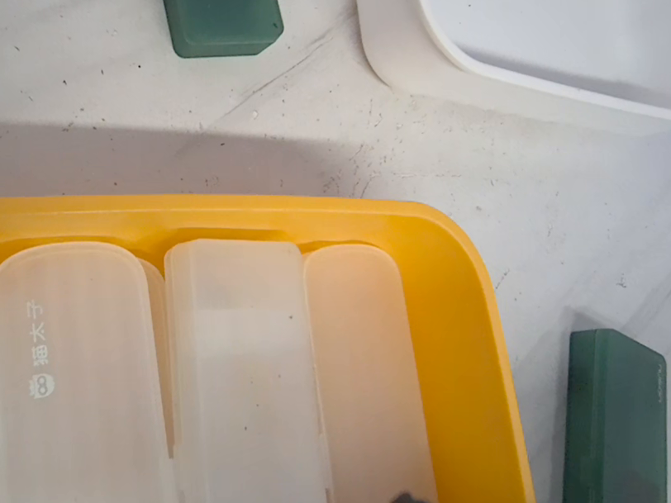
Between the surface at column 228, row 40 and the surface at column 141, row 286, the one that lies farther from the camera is the surface at column 228, row 40.
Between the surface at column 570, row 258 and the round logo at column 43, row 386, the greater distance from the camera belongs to the surface at column 570, row 258.
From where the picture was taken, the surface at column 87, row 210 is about 22 centimetres away.
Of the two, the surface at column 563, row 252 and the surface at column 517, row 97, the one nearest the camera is the surface at column 517, row 97.
